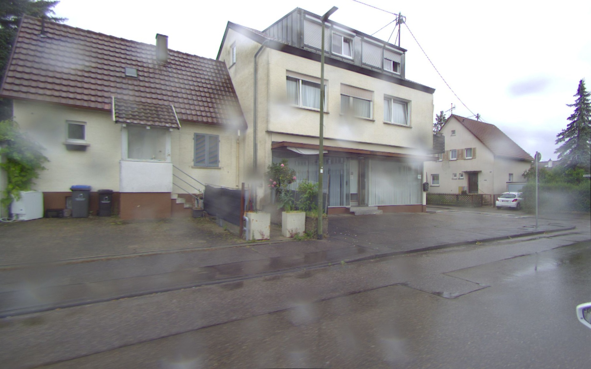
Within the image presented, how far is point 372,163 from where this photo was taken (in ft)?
51.4

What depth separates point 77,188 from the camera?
9984 millimetres

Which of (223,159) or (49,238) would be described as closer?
(49,238)

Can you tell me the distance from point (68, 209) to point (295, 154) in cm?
846

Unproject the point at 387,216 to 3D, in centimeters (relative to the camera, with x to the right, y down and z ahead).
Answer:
(392, 124, 1331)

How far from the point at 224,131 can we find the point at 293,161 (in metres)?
3.34

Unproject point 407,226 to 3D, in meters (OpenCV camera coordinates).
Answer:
(3.98, 1.39, 10.98)

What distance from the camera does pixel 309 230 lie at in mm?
8902

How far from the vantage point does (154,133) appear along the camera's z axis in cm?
1189

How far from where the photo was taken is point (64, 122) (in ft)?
34.3

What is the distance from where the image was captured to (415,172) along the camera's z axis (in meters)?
17.4

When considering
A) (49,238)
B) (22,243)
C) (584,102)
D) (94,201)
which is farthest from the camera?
(584,102)

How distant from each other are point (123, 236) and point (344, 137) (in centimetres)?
967

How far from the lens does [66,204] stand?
10.5 metres

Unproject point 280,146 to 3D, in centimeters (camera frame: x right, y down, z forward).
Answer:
(-68, -154, 1208)

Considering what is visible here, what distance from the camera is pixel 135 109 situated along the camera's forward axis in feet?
35.4

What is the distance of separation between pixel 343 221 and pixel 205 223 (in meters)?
4.95

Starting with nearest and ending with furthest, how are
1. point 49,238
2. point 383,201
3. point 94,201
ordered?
point 49,238 < point 94,201 < point 383,201

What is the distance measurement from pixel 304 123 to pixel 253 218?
18.8 ft

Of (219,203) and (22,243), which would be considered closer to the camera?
(22,243)

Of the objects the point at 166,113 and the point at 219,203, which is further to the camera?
the point at 166,113

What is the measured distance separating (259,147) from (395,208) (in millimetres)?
8310

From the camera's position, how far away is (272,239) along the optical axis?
328 inches
